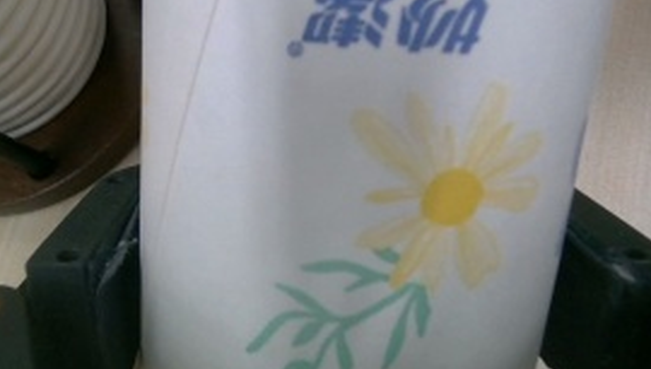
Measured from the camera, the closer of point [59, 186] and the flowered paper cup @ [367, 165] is the flowered paper cup @ [367, 165].
